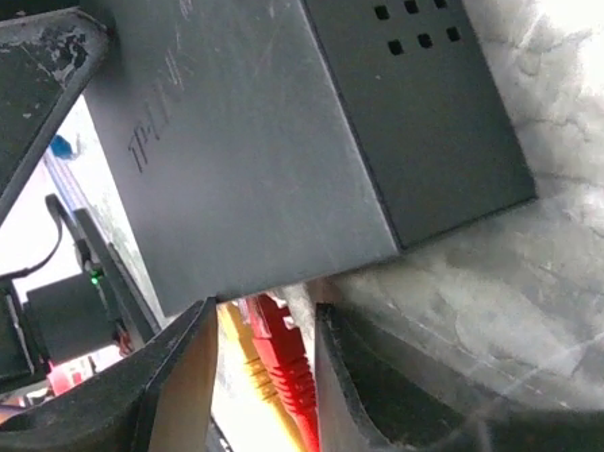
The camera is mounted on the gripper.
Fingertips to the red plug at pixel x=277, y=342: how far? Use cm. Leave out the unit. 2.0
